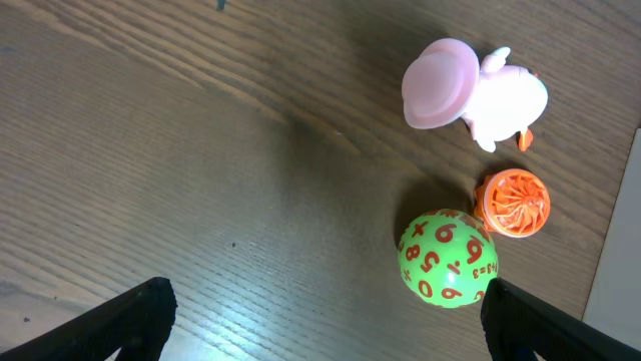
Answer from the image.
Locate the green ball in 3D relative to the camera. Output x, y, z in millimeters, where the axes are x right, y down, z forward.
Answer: (77, 48, 198)
